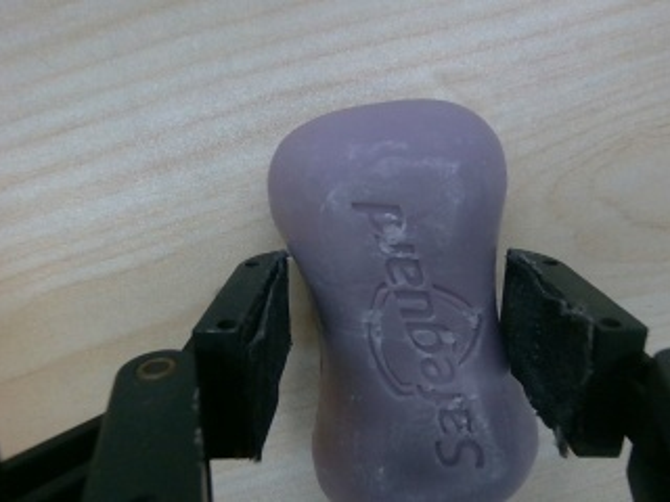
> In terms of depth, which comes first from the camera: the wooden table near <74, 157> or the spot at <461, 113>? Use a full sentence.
Of the spot at <461, 113> and the wooden table near <74, 157>, the one nearer the lens is the spot at <461, 113>.
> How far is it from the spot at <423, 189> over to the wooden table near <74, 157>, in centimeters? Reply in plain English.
Straight-line distance, the spot at <423, 189> to the wooden table near <74, 157>: 9.2 cm.
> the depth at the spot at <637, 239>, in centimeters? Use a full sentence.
The estimated depth of the spot at <637, 239> from the camera is 12.0 cm.
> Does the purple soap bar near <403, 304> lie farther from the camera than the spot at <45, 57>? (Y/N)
N
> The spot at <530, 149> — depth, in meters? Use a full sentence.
The distance between the lens and the spot at <530, 149> is 0.118 m.
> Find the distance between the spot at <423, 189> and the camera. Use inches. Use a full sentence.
The camera sees the spot at <423, 189> at a depth of 3.0 in.
